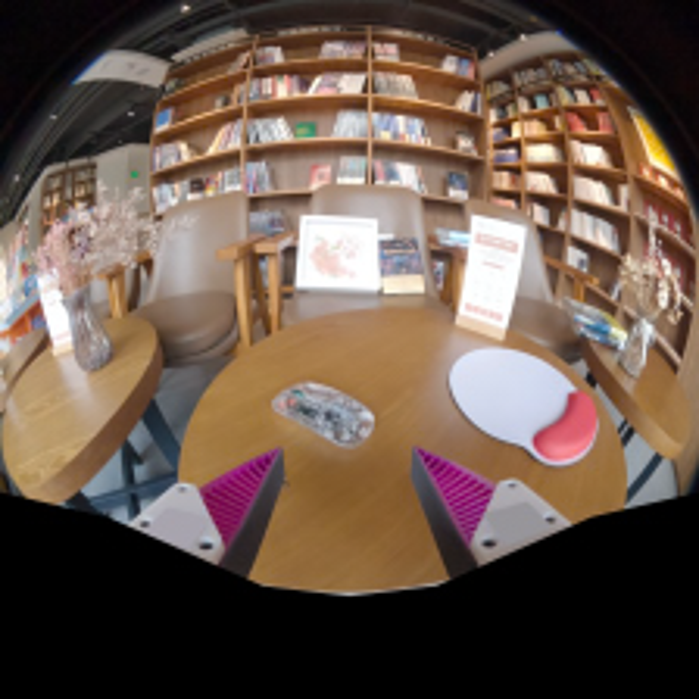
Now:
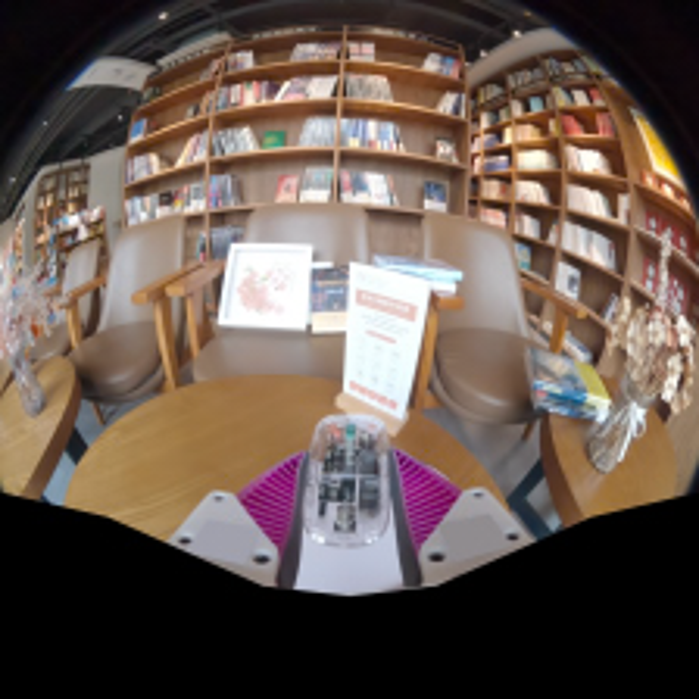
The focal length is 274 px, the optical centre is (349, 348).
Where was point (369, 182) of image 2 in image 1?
[400, 171]
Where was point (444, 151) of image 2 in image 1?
[466, 144]
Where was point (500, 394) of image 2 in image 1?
[545, 337]
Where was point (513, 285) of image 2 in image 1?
[538, 260]
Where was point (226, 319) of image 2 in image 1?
[303, 282]
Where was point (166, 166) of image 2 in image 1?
[196, 154]
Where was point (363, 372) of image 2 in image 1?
[478, 294]
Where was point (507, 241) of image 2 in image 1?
[530, 223]
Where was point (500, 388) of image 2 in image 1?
[544, 333]
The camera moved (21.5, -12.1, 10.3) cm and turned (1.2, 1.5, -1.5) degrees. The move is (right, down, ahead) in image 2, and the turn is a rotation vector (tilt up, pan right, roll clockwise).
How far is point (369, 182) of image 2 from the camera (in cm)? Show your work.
In image 1: (400, 171)
Lens distortion: too large to triangulate
Estimated depth ~ 152.3 cm
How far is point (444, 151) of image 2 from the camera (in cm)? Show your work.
In image 1: (466, 144)
Lens distortion: too large to triangulate
Estimated depth ~ 144.4 cm
